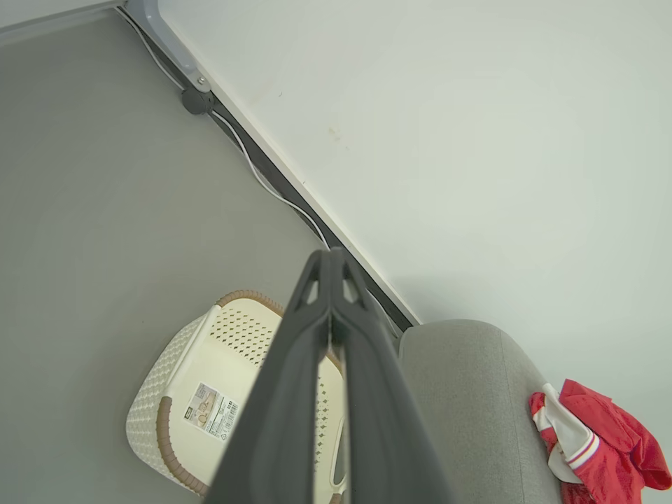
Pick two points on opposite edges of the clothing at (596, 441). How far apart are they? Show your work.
Physical size ≈ 14.6 cm
Opposite edges: (549, 461), (640, 424)
Size in the image = √((640 - 549)² + (461 - 424)²) = 98 px
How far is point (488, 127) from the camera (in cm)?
56.2
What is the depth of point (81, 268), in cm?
41.1
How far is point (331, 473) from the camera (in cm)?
44.5
